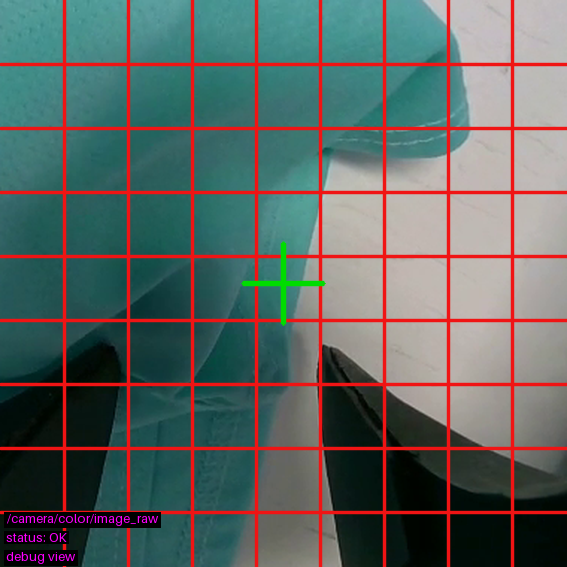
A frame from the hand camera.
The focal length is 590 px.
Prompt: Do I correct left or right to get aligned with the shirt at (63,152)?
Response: left

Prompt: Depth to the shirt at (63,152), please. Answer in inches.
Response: 3.7 inches

